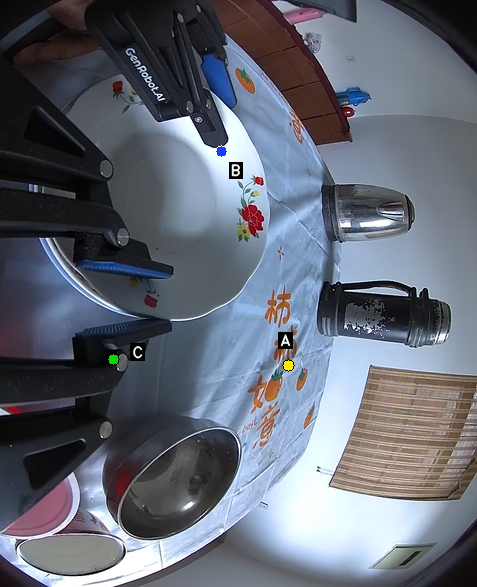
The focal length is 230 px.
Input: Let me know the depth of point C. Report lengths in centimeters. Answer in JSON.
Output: {"value_cm": 7.1}
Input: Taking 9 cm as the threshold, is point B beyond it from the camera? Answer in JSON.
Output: {"value": true}
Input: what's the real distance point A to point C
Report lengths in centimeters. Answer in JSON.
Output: {"value_cm": 35.3}
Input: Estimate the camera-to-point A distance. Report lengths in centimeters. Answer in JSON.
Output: {"value_cm": 37.3}
